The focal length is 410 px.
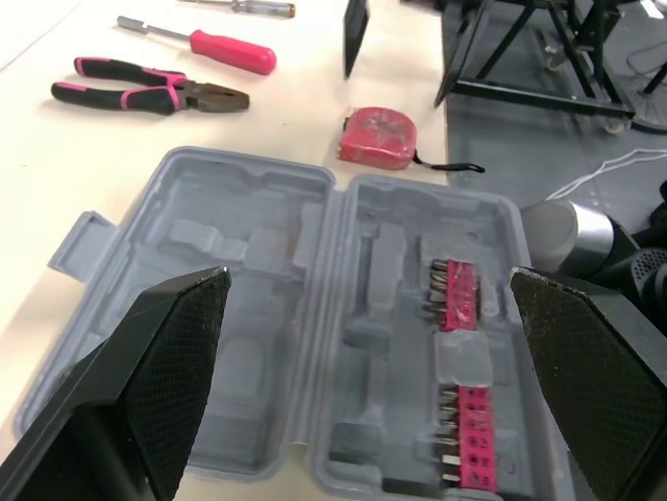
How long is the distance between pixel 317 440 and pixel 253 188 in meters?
0.17

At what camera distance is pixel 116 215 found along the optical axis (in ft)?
0.87

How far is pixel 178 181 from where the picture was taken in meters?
0.28

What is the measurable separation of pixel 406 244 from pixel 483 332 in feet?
0.23

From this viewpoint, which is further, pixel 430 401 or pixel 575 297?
pixel 430 401

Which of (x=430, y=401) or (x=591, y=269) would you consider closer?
(x=430, y=401)

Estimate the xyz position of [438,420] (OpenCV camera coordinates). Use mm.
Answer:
(52, 85, 203)

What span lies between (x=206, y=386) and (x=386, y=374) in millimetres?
143

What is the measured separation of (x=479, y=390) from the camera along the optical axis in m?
0.20

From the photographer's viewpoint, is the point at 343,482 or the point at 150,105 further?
the point at 150,105

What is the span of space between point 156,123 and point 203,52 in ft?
0.34

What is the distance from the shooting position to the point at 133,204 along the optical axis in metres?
0.27

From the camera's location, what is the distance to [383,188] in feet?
0.93

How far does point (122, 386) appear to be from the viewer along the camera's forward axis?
0.06 meters

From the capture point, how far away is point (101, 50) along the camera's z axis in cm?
38.1

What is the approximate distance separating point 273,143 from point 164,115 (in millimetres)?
94

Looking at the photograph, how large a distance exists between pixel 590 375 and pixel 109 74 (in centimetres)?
39.8

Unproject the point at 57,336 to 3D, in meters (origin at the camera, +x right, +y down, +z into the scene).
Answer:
(-0.144, 0.045, 0.212)

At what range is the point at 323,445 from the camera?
18.0 centimetres

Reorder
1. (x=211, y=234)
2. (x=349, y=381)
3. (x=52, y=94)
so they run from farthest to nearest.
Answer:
(x=52, y=94) → (x=211, y=234) → (x=349, y=381)

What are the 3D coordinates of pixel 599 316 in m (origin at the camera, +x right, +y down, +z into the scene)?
(0.046, 0.011, 0.070)

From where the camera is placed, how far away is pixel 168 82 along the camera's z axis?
0.34 meters

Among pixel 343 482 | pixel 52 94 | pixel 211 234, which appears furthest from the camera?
pixel 52 94
